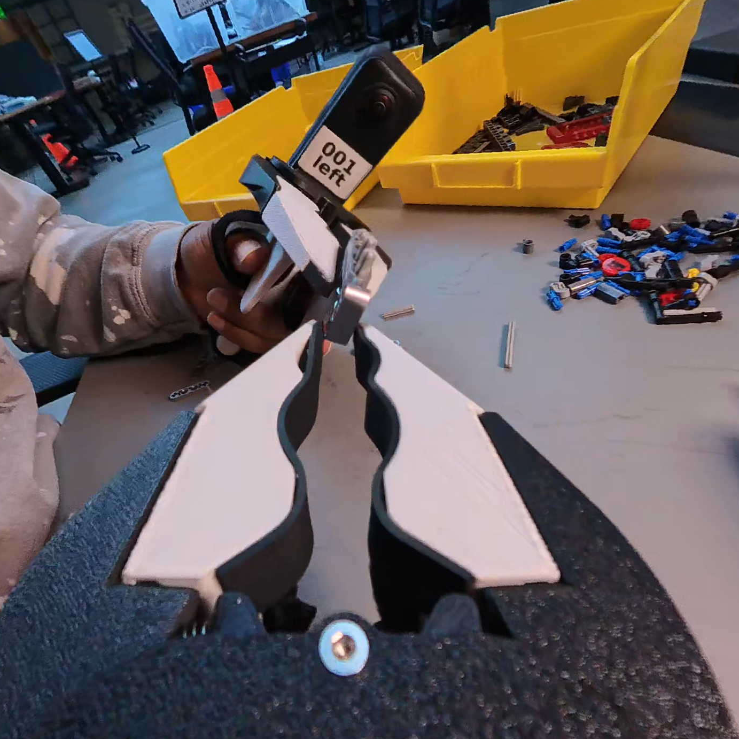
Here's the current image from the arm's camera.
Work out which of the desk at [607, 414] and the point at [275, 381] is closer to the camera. The point at [275, 381]
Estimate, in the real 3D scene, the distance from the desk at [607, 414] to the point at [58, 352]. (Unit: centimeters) ~43.5 centimeters
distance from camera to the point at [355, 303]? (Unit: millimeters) ~136 millimeters
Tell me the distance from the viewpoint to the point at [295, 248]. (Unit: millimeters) ~167 millimeters
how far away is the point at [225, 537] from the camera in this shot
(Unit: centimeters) ~6.7 centimeters
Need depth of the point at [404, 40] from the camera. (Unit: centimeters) ~395.9 centimeters
